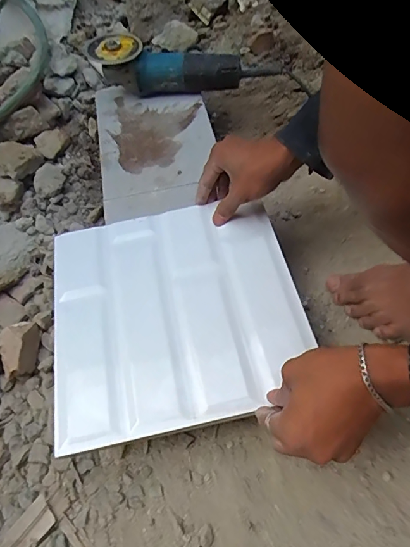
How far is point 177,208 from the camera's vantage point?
23.75 inches

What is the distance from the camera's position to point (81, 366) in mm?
473

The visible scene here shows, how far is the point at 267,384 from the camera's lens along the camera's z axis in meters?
0.449

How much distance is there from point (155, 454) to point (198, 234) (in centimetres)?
28.7

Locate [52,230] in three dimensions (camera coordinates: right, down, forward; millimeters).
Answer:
(-252, -70, 679)

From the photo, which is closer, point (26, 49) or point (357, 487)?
point (357, 487)

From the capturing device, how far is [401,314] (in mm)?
529

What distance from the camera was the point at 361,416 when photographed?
1.115 feet

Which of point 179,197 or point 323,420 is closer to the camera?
point 323,420

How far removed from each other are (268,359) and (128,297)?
0.624ft

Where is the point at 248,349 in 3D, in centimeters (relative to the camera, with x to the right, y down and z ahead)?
(5.1, 8.7, 47.5)

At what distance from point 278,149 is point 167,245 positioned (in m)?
0.192

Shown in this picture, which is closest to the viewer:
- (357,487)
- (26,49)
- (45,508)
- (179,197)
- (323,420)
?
(323,420)

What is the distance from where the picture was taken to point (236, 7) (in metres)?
0.870

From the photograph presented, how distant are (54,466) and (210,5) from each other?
36.74 inches

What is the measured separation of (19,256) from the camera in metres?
0.662

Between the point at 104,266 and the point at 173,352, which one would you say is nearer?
the point at 173,352

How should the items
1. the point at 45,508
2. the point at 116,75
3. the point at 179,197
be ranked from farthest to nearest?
the point at 116,75
the point at 179,197
the point at 45,508

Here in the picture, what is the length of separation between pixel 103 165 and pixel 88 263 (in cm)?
20.9

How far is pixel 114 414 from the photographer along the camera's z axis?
1.459ft

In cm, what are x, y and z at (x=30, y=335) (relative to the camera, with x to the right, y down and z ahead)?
(-25.2, 8.9, 59.7)

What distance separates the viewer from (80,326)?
1.657ft

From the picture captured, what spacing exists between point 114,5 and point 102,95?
0.363 meters
